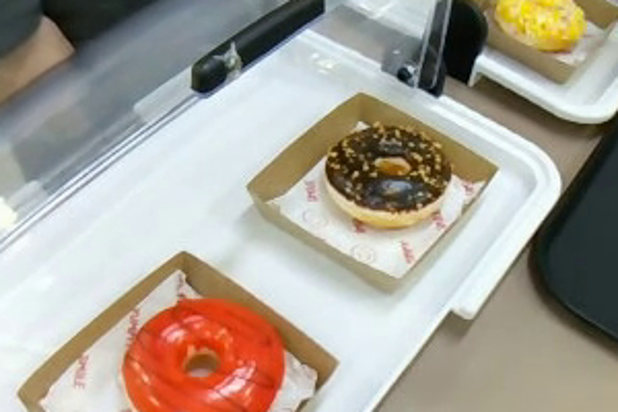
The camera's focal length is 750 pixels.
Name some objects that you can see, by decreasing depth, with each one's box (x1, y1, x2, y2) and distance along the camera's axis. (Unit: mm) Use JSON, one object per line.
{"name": "cardboard tray", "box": [247, 95, 496, 290], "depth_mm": 553}
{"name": "chocolate donut", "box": [325, 124, 451, 229], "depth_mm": 541}

